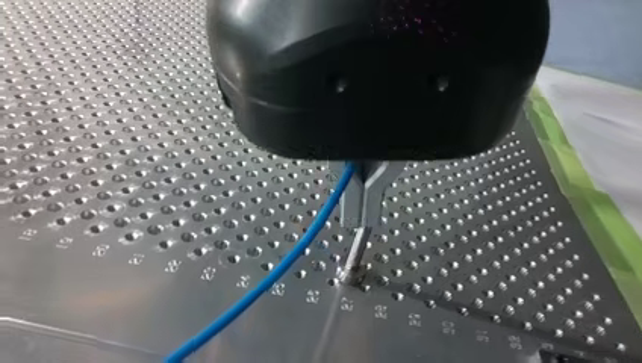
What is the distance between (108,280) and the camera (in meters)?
0.241

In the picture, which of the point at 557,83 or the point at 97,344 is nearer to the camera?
the point at 97,344

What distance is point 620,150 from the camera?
1.838ft

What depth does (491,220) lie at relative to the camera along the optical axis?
1.192ft

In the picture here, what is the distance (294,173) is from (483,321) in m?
0.171

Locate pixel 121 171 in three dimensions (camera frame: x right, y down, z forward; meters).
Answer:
(-0.138, -0.016, 0.313)

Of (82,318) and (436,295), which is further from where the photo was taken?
(436,295)

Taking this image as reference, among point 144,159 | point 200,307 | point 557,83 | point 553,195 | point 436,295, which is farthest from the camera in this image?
point 557,83

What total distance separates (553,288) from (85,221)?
30.1 cm

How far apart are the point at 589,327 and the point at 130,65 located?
1.428 ft

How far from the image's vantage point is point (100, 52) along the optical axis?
1.483ft

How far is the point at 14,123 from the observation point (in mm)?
330

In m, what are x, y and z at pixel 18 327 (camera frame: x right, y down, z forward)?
(-0.139, 0.060, 0.209)

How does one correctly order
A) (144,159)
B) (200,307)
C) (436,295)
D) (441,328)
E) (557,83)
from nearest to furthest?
1. (200,307)
2. (441,328)
3. (436,295)
4. (144,159)
5. (557,83)

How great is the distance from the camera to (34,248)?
246 mm

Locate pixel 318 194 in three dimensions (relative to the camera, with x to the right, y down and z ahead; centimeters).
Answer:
(-0.6, -0.1, 34.1)

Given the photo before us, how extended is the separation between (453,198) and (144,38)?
0.369m

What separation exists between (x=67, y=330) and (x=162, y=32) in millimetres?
404

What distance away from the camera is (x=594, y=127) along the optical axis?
60.1cm

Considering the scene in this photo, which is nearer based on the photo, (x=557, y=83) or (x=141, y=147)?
(x=141, y=147)

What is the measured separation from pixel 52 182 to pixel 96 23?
29.2 cm

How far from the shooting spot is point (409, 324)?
260 mm

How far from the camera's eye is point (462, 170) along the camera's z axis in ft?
1.377
